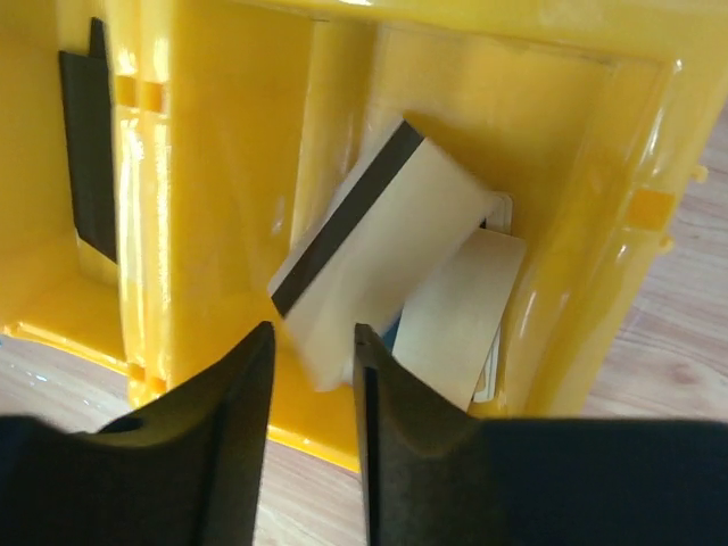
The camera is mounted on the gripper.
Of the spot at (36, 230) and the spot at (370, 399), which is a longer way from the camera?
The spot at (36, 230)
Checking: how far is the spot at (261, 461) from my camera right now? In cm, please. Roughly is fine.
12 cm
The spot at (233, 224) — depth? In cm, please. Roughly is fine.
16 cm
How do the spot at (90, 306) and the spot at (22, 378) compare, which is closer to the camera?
The spot at (90, 306)
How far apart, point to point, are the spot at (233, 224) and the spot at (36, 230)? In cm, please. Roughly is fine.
13 cm
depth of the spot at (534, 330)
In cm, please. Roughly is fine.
17 cm
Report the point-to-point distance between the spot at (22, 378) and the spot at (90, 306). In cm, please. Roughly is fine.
14 cm
